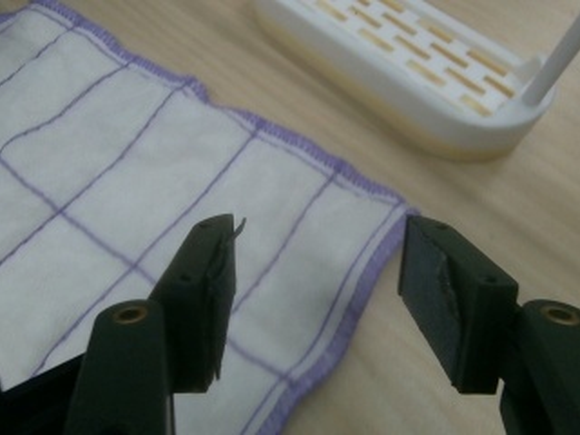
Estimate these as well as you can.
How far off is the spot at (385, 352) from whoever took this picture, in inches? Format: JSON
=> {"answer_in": 5.8}
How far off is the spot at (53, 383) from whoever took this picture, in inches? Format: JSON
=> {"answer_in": 2.4}
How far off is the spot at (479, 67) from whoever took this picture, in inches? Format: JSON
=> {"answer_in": 7.5}
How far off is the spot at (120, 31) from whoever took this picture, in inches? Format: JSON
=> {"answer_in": 8.8}
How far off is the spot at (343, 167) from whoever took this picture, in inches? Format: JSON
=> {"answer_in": 7.2}
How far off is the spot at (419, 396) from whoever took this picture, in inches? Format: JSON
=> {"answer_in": 5.5}
